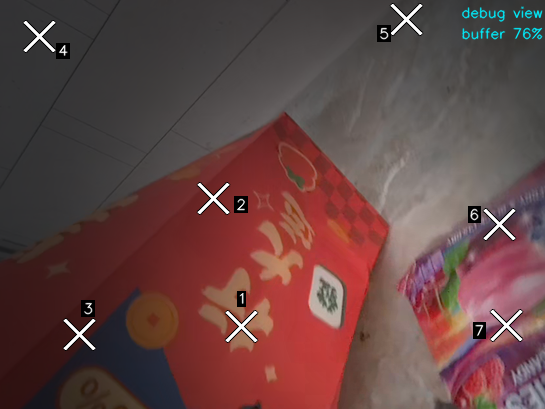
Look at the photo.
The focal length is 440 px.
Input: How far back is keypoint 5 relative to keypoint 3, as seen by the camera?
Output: 215 mm
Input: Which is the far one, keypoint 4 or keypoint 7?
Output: Keypoint 4
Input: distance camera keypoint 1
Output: 210 mm
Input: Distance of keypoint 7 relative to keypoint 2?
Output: 151 mm
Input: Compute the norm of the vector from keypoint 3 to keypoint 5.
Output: 348 mm
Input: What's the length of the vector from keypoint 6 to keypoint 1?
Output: 134 mm
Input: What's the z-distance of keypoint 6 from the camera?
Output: 208 mm
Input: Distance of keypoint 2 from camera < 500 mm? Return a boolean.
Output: True
